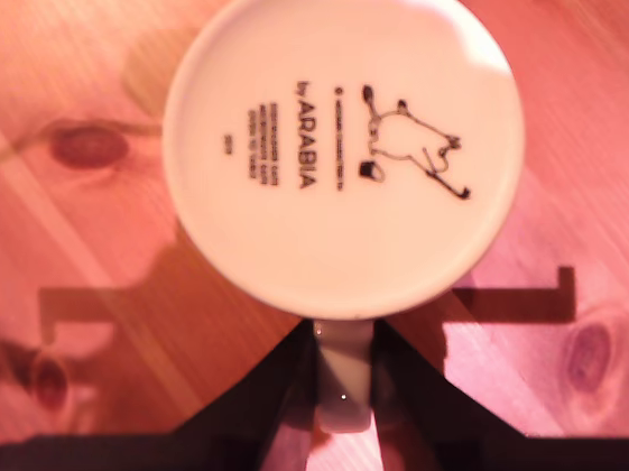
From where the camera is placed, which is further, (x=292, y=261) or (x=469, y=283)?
(x=469, y=283)

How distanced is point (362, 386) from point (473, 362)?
74 mm

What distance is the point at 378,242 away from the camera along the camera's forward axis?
0.308ft

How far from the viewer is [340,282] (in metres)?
0.094

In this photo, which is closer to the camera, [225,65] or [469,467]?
[469,467]

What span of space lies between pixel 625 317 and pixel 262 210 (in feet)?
0.456

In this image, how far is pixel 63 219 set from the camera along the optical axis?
0.605 feet

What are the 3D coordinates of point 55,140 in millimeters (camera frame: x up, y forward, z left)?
(34, 185, 92)

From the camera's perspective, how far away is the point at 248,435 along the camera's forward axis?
79 millimetres

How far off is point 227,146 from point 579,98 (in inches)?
5.30

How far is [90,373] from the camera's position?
18.2 cm

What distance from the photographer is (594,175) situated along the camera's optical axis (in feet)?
0.562

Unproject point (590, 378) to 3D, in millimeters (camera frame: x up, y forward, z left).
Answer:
(-48, 169, -92)

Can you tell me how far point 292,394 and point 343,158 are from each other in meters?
0.045

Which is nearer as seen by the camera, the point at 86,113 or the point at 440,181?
the point at 440,181

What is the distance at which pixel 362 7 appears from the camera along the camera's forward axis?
0.313 feet

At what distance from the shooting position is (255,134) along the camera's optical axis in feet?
0.319

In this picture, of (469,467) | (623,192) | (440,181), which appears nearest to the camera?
(469,467)

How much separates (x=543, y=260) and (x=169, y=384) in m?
0.135

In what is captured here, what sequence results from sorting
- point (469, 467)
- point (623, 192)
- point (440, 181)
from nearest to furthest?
point (469, 467) < point (440, 181) < point (623, 192)

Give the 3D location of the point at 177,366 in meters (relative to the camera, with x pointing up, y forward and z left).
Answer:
(-0.045, 0.180, 0.047)

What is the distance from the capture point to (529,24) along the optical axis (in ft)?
0.571

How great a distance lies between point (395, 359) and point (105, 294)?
11.8cm
